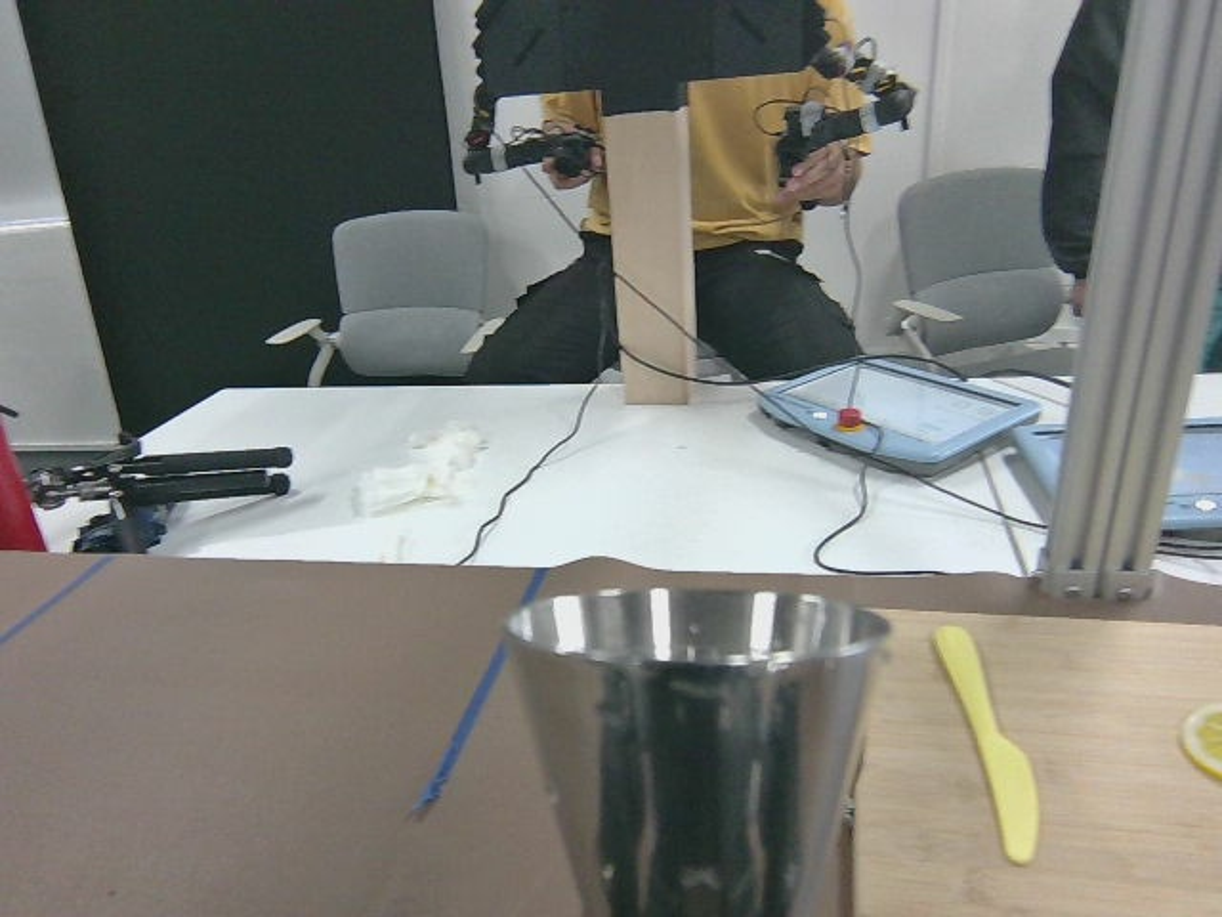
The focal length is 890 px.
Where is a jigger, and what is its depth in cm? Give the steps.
Location: (690, 759)
Edge pixels: (539, 752), (860, 752)
Size in pixels = 860 − 539 = 321 px
Actual size ≈ 8.0 cm
Depth = focal length × actual size ÷ size in pixels = 890 × 8.0 ÷ 321 = 22.2 cm
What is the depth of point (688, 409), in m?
1.256
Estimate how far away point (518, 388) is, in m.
1.399
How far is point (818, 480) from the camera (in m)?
1.029
